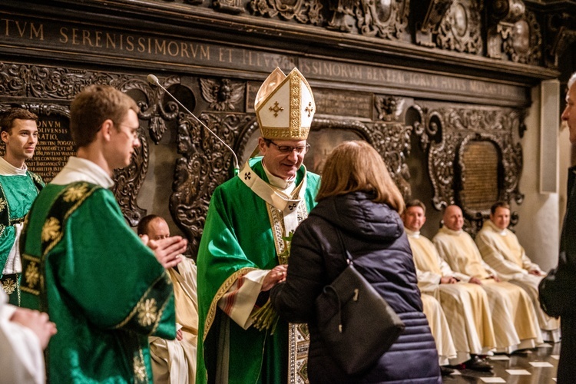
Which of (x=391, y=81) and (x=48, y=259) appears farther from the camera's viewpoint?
(x=391, y=81)

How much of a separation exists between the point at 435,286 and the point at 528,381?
1316 mm

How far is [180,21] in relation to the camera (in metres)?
5.97

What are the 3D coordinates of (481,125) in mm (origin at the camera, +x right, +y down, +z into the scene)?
(2666, -913, 9320)

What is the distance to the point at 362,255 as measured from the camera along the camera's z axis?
2.71 metres

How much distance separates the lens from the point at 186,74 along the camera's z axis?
619cm

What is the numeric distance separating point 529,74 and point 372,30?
10.3 feet

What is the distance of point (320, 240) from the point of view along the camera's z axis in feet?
8.84

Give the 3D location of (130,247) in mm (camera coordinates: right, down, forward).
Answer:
(-555, 196, 2385)

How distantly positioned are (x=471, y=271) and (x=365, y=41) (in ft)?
9.75

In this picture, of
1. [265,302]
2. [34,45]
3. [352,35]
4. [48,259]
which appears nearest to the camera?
[48,259]

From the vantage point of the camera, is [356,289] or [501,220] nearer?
[356,289]

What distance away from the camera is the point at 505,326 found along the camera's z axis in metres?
7.48

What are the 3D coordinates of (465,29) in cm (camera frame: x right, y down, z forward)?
(232, -213, 889)

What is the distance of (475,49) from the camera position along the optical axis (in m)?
8.99

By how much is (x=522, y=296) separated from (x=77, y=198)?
654cm

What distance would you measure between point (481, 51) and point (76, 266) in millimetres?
7867

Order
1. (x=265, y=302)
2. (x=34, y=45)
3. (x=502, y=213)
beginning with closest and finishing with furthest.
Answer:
(x=265, y=302) < (x=34, y=45) < (x=502, y=213)

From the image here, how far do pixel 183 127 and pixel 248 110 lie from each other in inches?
29.4

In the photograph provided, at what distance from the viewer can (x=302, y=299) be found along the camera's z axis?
2713 mm

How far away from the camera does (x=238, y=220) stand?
12.4 feet

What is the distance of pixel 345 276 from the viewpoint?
2.64 m

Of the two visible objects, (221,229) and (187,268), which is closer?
(221,229)
